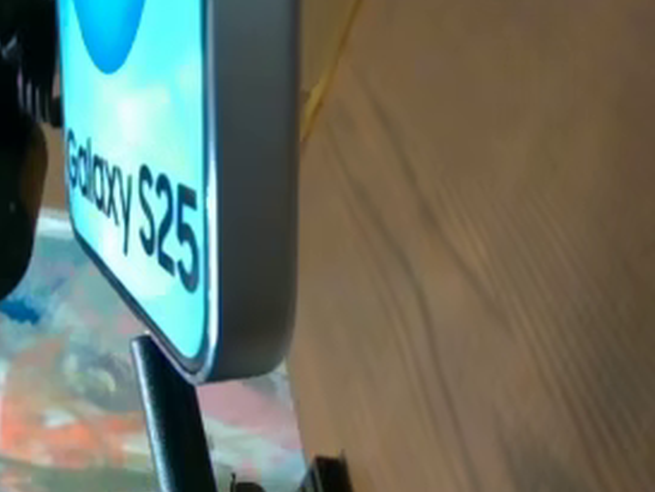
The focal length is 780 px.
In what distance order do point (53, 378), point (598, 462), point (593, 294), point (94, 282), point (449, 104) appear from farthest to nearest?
1. point (53, 378)
2. point (94, 282)
3. point (449, 104)
4. point (593, 294)
5. point (598, 462)

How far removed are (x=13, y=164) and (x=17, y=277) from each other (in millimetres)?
34

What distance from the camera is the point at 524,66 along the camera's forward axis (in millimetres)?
473

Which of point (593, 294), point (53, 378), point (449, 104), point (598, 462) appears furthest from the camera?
point (53, 378)

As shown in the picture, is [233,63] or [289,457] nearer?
[233,63]

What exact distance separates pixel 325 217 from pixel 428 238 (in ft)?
0.70

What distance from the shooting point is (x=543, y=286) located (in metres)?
0.42

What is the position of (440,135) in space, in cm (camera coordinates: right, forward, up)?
(7.3, 55.3, 7.5)

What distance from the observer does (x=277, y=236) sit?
5.8 centimetres

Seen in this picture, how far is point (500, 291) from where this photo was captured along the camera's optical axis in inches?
17.70

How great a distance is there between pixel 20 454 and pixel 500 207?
0.87 m

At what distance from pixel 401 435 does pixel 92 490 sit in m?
0.77

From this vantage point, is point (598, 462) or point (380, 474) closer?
point (598, 462)

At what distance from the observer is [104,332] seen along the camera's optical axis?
37.93 inches

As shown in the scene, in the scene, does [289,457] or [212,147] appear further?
[289,457]

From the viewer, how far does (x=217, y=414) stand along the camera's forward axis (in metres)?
1.06

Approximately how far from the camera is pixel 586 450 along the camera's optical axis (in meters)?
0.36

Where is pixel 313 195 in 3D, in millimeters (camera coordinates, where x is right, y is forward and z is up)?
(-17, 778, 49)

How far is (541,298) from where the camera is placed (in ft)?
1.36

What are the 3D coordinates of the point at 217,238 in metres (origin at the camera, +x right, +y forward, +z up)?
(-0.008, 0.057, 0.001)

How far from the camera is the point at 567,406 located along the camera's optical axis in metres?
0.38

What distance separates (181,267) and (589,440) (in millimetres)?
336

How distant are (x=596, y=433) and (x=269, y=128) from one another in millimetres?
340
